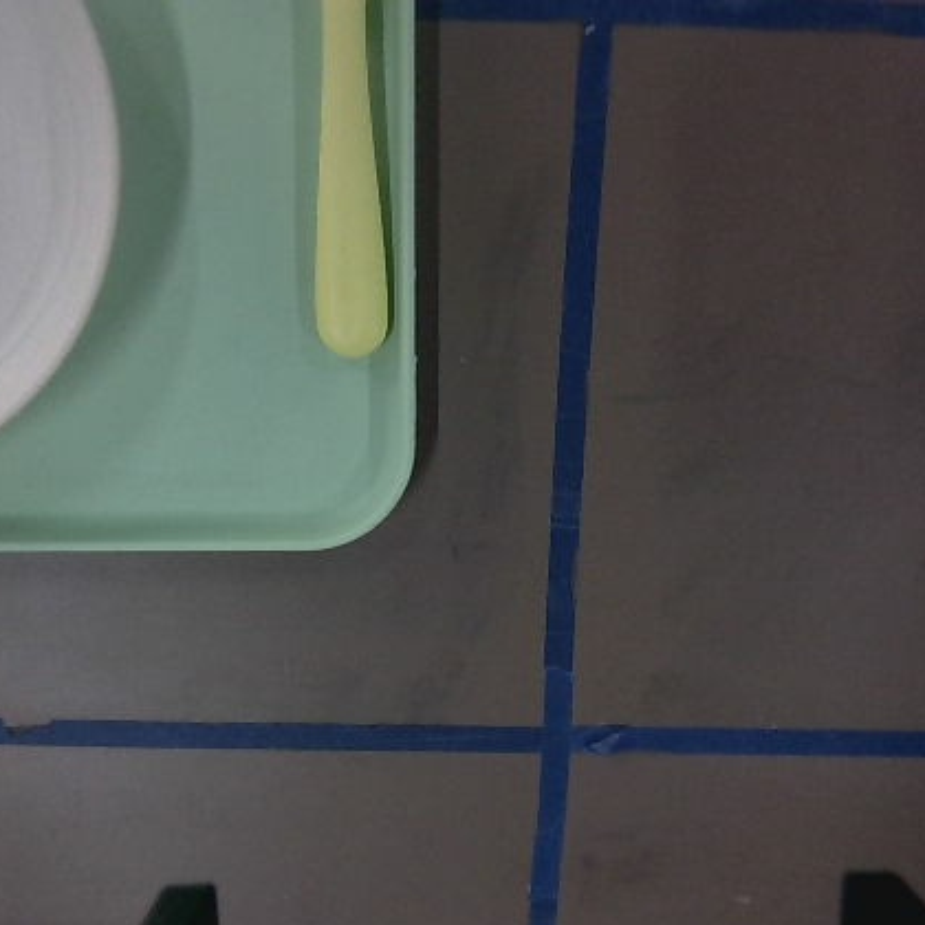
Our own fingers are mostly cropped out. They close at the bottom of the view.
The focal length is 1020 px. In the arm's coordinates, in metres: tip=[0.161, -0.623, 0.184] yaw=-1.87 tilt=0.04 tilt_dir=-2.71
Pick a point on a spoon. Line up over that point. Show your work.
Spoon: pixel (351, 280)
Going straight down, the gripper lands at: (470, 628)
Error right in the image ≈ -0.035 m
Error up in the image ≈ 0.113 m
Image right, in the arm's axes = (cos(yaw), sin(yaw)) = (cos(-1.87), sin(-1.87)) = (-0.295, -0.956)
Image up, in the arm's axes = (-sin(yaw), cos(yaw)) = (0.956, -0.295)
Move = error right · image right + error up · image up = -0.035 · (-0.295, -0.956) + 0.113 · (0.956, -0.295) = (0.118, 0.000) m
Goal = tip + move = (0.161, -0.623) + (0.118, 0.000) = (0.279, -0.623) m
Distance to move = √(0.118² + 0.000²) = 0.118 m
Lined up already (within 0.02 m)? 0.118 ≥ 0.02, so no
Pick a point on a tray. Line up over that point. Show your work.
Tray: pixel (201, 423)
Going straight down, the gripper lands at: (470, 628)
Error right in the image ≈ -0.084 m
Error up in the image ≈ 0.070 m
Image right, in the arm's axes = (cos(yaw), sin(yaw)) = (cos(-1.87), sin(-1.87)) = (-0.295, -0.956)
Image up, in the arm's axes = (-sin(yaw), cos(yaw)) = (0.956, -0.295)
Move = error right · image right + error up · image up = -0.084 · (-0.295, -0.956) + 0.070 · (0.956, -0.295) = (0.092, 0.060) m
Goal = tip + move = (0.161, -0.623) + (0.092, 0.060) = (0.253, -0.563) m
Distance to move = √(0.092² + 0.060²) = 0.110 m
Lined up already (within 0.02 m)? 0.110 ≥ 0.02, so no
